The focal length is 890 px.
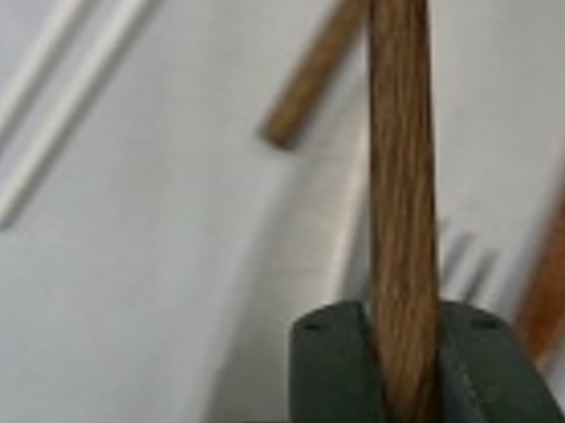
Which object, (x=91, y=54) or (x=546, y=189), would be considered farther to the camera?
(x=91, y=54)

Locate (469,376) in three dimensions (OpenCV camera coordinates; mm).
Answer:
(19, 16, 86)

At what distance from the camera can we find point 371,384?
88 millimetres

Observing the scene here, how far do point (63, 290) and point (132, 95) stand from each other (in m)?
0.048

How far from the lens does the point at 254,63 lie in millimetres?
205

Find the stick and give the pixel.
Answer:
[400, 132]

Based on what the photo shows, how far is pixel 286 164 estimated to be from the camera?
0.642 feet

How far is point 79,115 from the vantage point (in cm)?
20.9

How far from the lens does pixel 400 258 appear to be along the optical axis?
9.5 centimetres

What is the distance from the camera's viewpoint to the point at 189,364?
0.184 m

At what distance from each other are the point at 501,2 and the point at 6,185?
0.119 m

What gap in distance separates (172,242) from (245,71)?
43mm

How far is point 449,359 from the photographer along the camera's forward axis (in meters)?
0.091

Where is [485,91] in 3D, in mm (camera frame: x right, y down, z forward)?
(44, -25, 192)

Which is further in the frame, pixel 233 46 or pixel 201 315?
pixel 233 46

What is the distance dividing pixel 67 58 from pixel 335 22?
0.063 metres

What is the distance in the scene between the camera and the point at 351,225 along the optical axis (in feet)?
0.598

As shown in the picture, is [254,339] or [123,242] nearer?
[254,339]
